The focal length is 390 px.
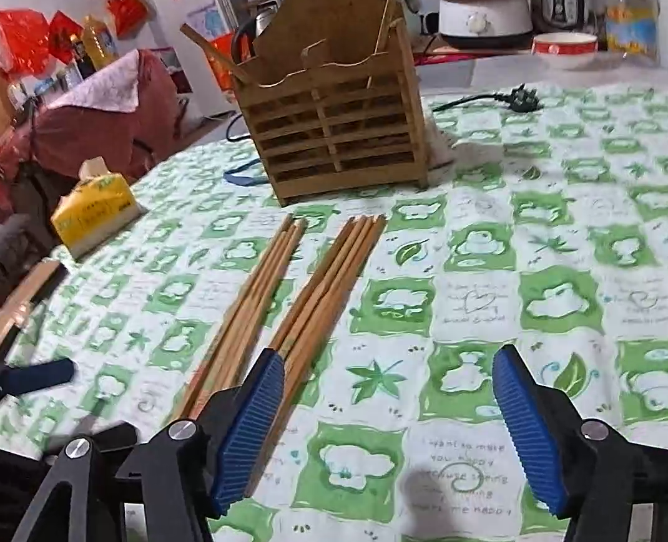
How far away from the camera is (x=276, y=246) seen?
297mm

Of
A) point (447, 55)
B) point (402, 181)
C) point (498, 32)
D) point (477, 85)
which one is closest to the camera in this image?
point (402, 181)

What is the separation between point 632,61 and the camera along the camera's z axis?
0.457m

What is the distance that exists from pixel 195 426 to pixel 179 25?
9.262 feet

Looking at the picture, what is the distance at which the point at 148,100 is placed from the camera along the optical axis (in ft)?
5.563

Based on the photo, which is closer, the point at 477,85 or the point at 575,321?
the point at 575,321

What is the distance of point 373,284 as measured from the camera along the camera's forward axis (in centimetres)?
23.2

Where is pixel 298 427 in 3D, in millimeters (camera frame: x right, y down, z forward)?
(-19, 74, 172)

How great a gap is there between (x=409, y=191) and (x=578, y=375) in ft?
0.680

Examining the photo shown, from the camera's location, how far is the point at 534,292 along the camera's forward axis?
0.602ft

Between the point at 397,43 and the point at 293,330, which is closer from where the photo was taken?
the point at 293,330

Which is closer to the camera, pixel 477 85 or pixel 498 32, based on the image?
pixel 477 85

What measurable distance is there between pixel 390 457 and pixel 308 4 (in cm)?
34.2

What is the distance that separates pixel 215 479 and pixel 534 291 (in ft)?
0.579

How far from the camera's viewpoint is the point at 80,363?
25.9 centimetres

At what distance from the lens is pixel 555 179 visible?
25.5 centimetres

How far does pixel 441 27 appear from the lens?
73.9 cm

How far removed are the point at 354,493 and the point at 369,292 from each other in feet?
0.396

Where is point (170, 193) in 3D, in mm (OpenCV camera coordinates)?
(-228, -103, 491)

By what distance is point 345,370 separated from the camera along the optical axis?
18.9 centimetres

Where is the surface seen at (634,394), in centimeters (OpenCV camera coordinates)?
(12.5, 5.5, 12.0)

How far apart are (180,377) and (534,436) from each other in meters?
0.204

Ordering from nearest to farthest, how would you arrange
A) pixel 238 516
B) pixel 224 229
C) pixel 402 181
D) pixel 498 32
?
pixel 238 516, pixel 402 181, pixel 224 229, pixel 498 32
